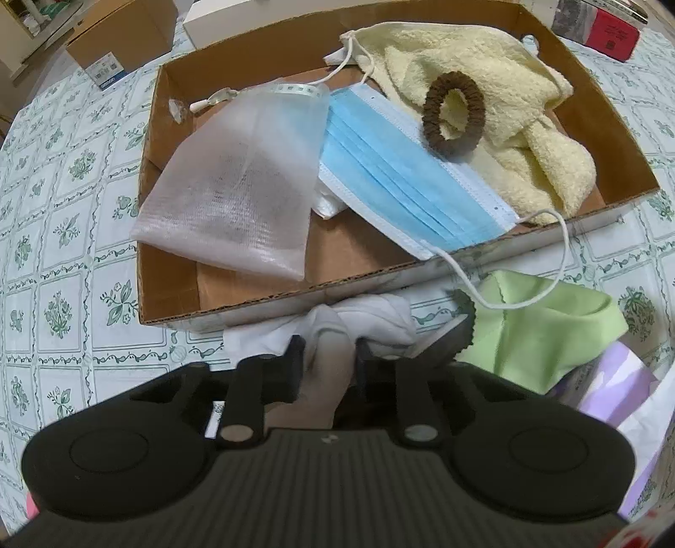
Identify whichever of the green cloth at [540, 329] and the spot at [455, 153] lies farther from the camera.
The spot at [455, 153]
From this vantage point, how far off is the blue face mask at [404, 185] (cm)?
17.5 centimeters
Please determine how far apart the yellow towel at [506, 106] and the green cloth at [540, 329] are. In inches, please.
5.4 inches
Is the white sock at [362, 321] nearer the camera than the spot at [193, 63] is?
Yes
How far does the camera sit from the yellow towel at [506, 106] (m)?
0.157 meters
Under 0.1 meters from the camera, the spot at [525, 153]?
No
